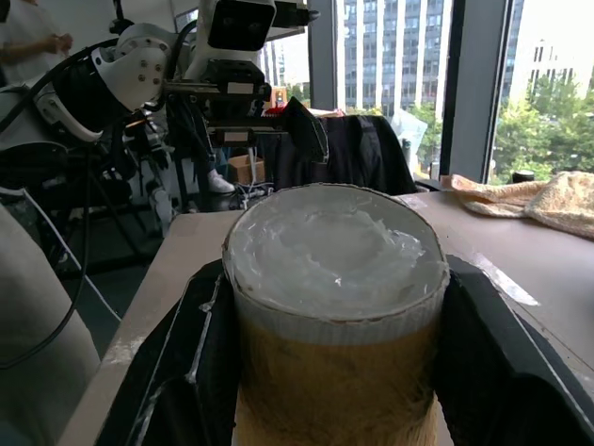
[INFO] camera depth of point (317, 314) (mm): 66
[INFO] point (521, 337) depth estimate (mm): 62
[INFO] point (328, 211) vs point (156, 45) nearer camera: point (328, 211)
[INFO] point (202, 320) distance from viewpoint (mm): 66
[INFO] measured depth of point (245, 275) (mm): 73
[INFO] point (230, 135) z distance from camera (mm): 285
[INFO] real distance point (230, 135) to point (245, 275) (mm): 230
